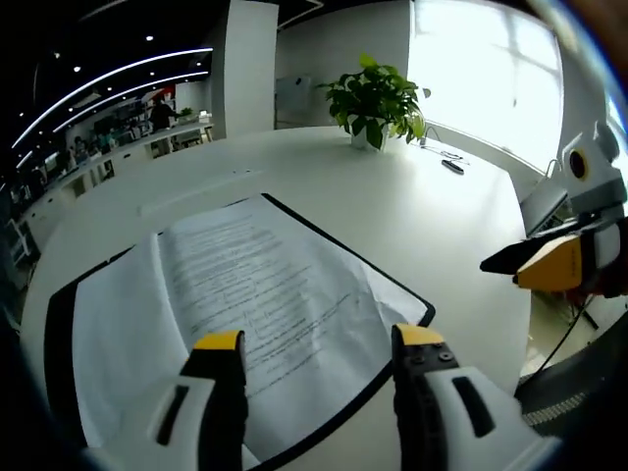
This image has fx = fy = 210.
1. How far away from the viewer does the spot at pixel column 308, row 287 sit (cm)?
about 18.5 cm
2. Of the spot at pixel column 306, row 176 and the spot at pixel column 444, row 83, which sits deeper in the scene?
the spot at pixel column 444, row 83
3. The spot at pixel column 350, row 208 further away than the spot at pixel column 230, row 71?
nope
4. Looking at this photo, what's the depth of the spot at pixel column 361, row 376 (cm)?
about 12.0 cm
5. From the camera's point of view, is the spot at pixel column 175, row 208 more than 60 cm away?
nope
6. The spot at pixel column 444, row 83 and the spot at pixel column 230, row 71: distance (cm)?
about 248.0 cm
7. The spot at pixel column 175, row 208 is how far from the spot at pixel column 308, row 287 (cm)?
about 30.3 cm
